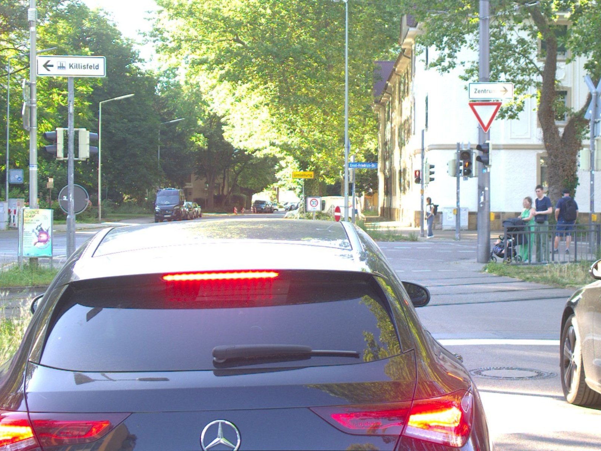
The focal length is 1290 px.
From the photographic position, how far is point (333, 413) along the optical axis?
3.66 m

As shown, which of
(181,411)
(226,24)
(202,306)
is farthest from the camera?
(226,24)

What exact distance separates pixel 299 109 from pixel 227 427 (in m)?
60.0

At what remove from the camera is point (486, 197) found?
193 ft

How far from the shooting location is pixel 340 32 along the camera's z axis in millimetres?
63313

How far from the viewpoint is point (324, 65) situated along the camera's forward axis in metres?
62.5

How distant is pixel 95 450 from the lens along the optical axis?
3.67 metres

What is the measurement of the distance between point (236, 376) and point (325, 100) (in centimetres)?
5919

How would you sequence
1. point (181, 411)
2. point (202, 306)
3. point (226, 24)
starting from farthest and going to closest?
1. point (226, 24)
2. point (202, 306)
3. point (181, 411)

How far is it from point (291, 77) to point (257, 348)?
2498 inches

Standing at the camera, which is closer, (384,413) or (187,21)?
(384,413)

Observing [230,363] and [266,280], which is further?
[266,280]

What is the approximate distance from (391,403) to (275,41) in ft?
199

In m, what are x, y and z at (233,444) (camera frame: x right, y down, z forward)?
(-0.19, 0.61, 3.58)

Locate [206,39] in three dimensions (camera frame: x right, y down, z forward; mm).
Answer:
(-4951, -9723, 67689)

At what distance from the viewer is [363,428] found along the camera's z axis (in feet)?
12.0

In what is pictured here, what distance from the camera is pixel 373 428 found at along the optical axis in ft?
12.0

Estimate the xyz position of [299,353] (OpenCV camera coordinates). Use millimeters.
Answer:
(-3, 377, 3824)

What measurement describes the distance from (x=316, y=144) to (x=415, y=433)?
59163 mm

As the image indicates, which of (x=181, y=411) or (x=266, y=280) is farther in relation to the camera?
(x=266, y=280)

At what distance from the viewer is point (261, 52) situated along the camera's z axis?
62317mm

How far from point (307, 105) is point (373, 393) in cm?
5964

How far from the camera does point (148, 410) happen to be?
11.9 feet
